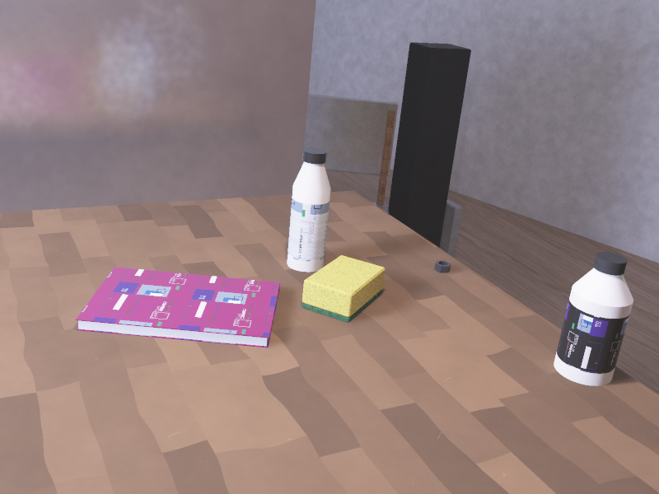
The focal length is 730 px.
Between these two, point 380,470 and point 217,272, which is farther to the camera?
point 217,272

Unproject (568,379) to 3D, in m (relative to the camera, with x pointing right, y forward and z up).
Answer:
(0.251, 0.769, -0.139)

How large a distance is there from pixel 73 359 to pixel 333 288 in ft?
0.946

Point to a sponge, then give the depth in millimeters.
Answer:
(343, 288), 838 millimeters

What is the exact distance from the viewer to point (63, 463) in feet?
1.894

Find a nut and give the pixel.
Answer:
[442,266]

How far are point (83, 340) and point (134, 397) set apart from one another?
119mm

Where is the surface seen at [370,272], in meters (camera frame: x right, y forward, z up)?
(0.049, 0.887, -0.031)

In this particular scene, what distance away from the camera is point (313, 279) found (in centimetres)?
85.4

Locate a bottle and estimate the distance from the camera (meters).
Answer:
(309, 213), 0.931 meters

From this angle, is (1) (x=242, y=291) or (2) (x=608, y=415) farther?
(1) (x=242, y=291)

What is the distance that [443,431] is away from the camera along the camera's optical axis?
0.664 meters

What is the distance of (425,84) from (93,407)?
2.435 metres

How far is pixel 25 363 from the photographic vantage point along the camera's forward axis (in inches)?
27.64

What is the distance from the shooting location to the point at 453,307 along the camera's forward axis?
2.964 ft

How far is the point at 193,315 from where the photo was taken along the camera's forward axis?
0.795 meters

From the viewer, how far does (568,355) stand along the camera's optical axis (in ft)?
2.505

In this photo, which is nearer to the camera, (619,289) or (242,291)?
(619,289)

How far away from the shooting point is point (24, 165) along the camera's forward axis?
128.4 centimetres

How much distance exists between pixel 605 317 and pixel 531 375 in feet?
0.321
